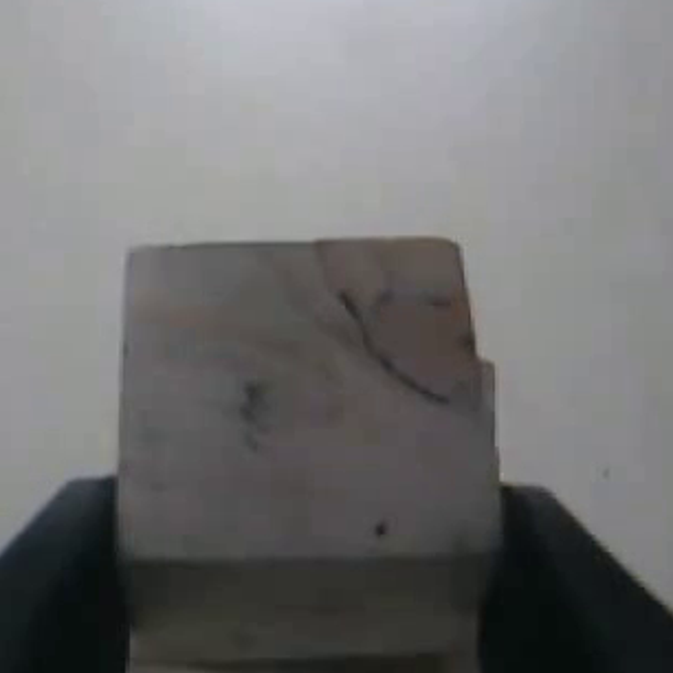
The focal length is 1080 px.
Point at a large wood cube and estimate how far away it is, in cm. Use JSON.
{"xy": [313, 511], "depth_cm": 10.6}
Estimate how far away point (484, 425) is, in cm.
11.0
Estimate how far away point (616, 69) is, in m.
0.445
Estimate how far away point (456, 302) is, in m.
0.116
